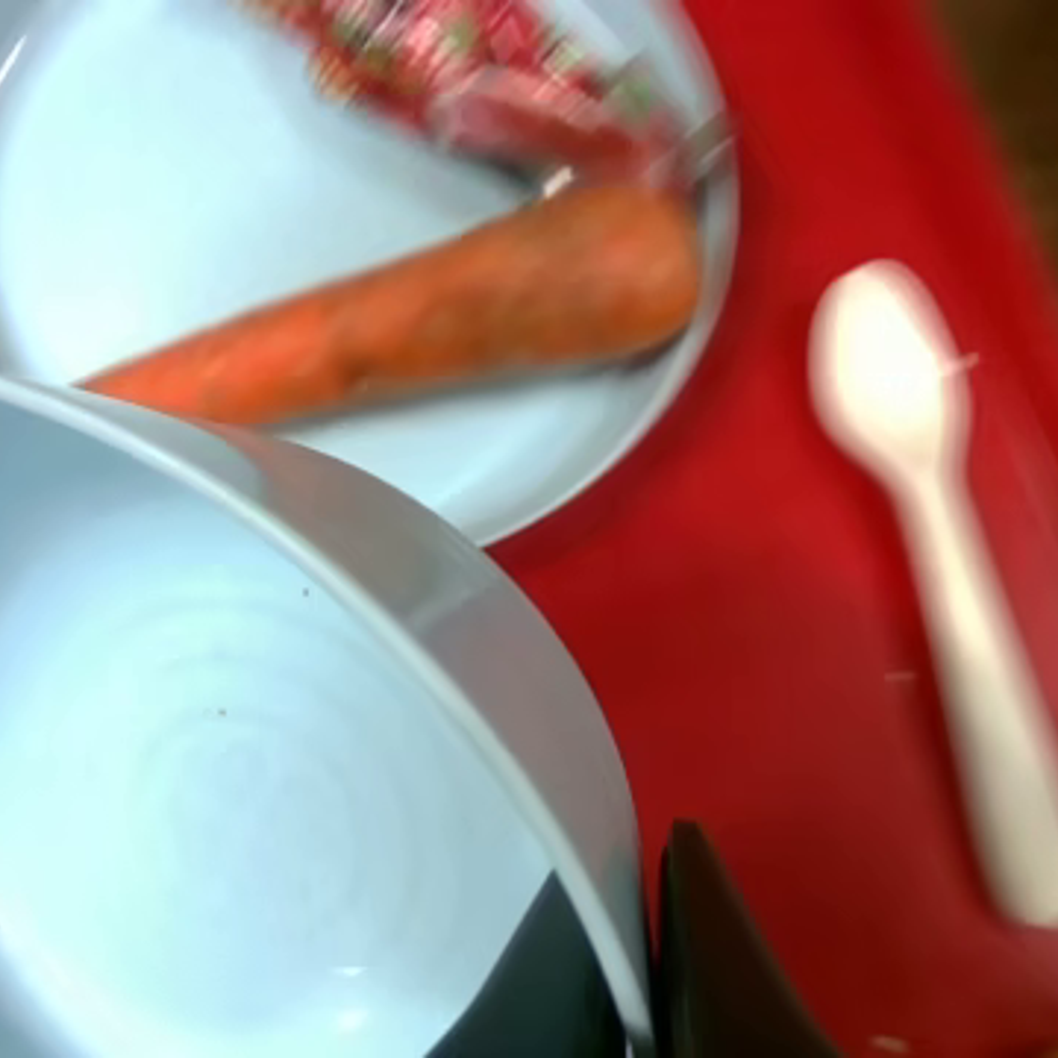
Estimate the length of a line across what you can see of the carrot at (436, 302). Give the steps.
Actual size ~ 12.2 cm
Opposite edges: (135, 360), (698, 253)
Size in pixels = sqrt((698 - 135)**2 + (360 - 253)**2) = 573 px
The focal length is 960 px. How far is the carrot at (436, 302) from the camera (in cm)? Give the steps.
Depth = focal length * actual size / size in pixels = 960 * 12.2 / 573 = 20.4 cm
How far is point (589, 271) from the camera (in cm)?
20.2
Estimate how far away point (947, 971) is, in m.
0.213
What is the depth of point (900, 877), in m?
0.217
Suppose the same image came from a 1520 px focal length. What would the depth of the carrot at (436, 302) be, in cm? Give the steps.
Depth = focal length * actual size / size in pixels = 1520 * 12.2 / 573 = 32.4 cm
